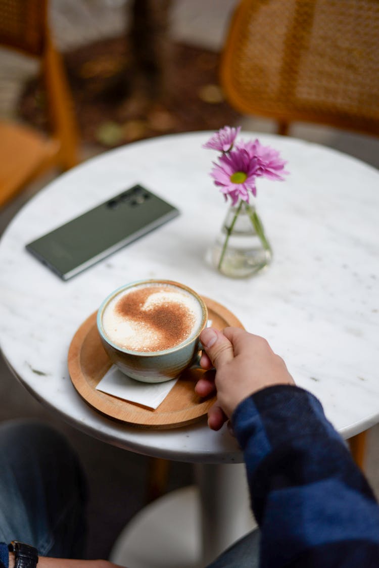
Input: How far is the white paper napkin located at 134,388 from the wooden saucer located at 131,412 in centimeters? Format: JSON
Output: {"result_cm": 3}
Input: Compute the depth of the cappuccino cup in camera coordinates. I need it in centimeters. Format: JSON
Output: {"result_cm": 72}
Input: Depth to the white paper napkin, please. I need it in centimeters. Format: JSON
Output: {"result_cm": 72}
